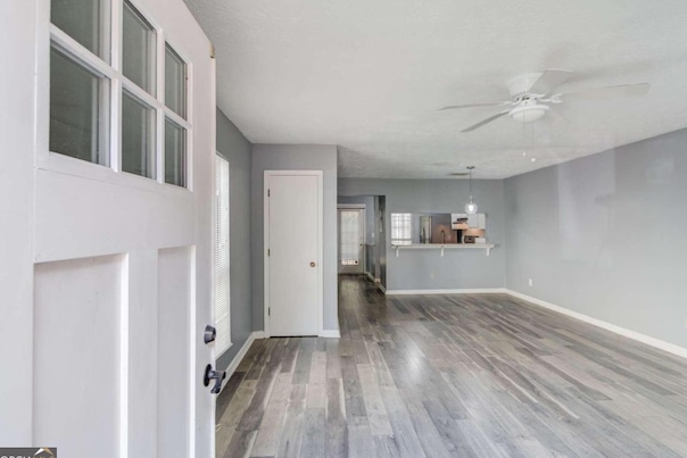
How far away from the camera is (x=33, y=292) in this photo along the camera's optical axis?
461 millimetres

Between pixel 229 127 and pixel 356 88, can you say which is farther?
pixel 229 127

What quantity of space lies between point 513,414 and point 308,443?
1518 millimetres

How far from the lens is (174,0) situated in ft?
2.80

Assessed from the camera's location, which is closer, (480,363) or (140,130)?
(140,130)

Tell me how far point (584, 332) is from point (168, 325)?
5062 millimetres

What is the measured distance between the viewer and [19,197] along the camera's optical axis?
43 cm

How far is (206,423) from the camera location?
1.02m

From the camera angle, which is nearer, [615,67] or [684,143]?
[615,67]

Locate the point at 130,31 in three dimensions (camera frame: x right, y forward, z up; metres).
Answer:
(-0.48, 0.70, 0.44)

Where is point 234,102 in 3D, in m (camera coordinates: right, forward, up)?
(-0.92, 2.67, 1.08)

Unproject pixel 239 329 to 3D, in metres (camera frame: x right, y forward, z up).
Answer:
(-1.12, 3.36, -1.08)

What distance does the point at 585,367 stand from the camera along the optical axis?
9.99 ft

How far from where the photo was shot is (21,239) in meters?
0.43

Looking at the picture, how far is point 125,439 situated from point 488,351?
3.63m

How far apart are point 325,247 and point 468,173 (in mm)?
3558

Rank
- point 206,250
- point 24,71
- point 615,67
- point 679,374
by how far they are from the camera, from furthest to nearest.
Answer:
point 679,374 > point 615,67 > point 206,250 > point 24,71

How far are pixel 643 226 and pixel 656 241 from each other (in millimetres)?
243

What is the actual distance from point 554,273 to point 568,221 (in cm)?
94

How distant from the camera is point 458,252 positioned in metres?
6.74

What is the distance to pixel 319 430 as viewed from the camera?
84.5 inches

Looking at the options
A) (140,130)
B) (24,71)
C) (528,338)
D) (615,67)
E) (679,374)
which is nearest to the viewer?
(24,71)

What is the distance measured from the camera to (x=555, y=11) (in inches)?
59.8
